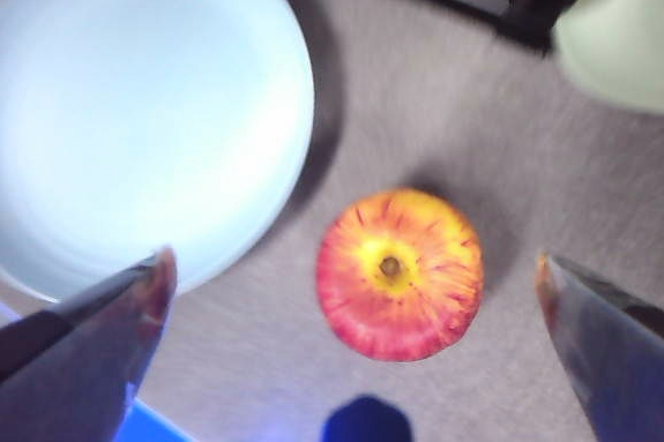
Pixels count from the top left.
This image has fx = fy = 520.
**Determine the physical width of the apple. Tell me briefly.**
The width across the apple works out to 6.3 cm.

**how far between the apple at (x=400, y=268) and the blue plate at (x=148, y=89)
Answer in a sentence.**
A straight line from the apple at (x=400, y=268) to the blue plate at (x=148, y=89) would be 17.2 cm long.

